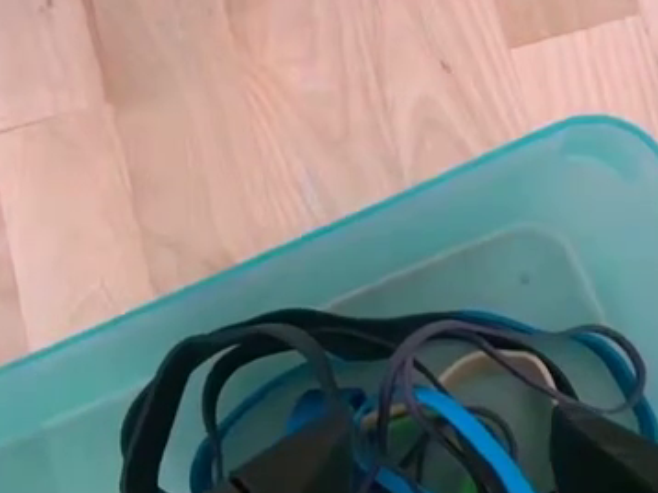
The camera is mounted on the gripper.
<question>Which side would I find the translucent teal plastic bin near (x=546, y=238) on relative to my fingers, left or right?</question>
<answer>right</answer>
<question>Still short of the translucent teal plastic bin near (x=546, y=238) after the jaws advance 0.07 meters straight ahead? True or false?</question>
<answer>True</answer>
